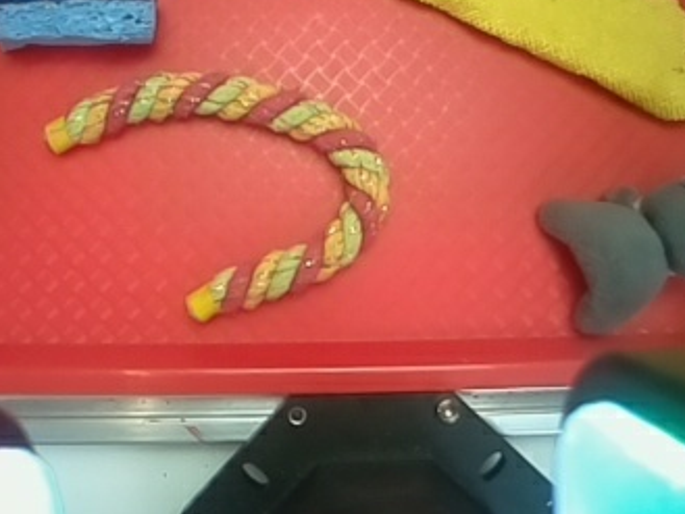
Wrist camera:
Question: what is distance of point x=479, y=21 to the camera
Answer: Around 28.1 centimeters

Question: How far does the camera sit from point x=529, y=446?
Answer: Around 29.0 centimeters

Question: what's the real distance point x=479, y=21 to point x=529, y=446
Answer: Around 17.7 centimeters

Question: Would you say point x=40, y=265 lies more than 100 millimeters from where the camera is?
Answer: Yes

